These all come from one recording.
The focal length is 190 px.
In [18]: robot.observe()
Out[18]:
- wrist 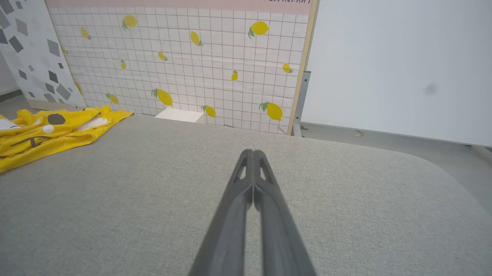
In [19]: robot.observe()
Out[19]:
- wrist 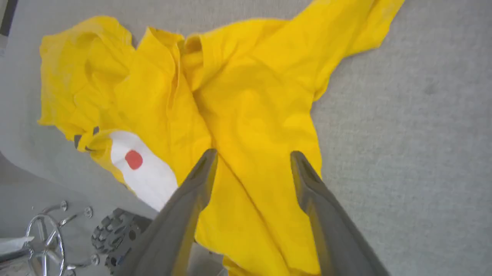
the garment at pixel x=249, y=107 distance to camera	14.5 centimeters.
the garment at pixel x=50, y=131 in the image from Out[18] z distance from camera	35.0 centimeters.
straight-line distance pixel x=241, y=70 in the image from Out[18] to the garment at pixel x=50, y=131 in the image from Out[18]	69.7 centimeters.
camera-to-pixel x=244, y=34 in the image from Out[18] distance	79.2 centimeters.
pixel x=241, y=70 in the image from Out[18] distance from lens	87.1 centimeters.
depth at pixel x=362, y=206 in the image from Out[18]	28.4 centimeters.
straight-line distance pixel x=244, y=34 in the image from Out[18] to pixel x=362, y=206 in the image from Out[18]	76.0 centimeters.
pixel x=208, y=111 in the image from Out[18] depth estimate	101.7 centimeters.
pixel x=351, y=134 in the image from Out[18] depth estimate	114.1 centimeters.
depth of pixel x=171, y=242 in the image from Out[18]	22.1 centimeters.
